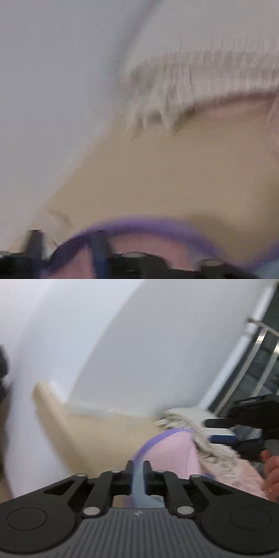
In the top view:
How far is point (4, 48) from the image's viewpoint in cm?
33.9

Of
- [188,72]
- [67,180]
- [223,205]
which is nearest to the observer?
[223,205]

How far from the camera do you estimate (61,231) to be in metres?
0.34

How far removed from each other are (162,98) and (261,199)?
154 mm

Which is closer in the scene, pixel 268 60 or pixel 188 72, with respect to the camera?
pixel 268 60

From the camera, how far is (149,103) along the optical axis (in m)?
0.39

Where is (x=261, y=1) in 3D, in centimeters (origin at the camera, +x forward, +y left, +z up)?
(32.5, -12.8, 13.8)

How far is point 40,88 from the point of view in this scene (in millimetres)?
377

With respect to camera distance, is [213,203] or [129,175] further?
[129,175]

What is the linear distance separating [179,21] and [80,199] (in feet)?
0.73

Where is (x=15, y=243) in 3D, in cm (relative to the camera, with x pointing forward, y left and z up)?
(35.8, 13.3, -11.4)

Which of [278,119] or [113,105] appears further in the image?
[113,105]

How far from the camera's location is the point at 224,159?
32.8 centimetres

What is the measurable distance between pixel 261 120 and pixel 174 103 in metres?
0.09

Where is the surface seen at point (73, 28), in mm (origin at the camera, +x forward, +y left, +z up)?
(402, 75, 133)

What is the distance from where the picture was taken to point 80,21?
1.338 ft

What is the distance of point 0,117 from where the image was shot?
344 millimetres

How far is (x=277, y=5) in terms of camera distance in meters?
0.31

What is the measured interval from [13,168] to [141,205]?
145 mm

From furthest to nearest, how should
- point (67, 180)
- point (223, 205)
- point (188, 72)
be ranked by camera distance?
point (67, 180) > point (188, 72) > point (223, 205)

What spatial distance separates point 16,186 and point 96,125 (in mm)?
131

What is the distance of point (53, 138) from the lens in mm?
397

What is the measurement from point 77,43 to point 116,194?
7.30 inches
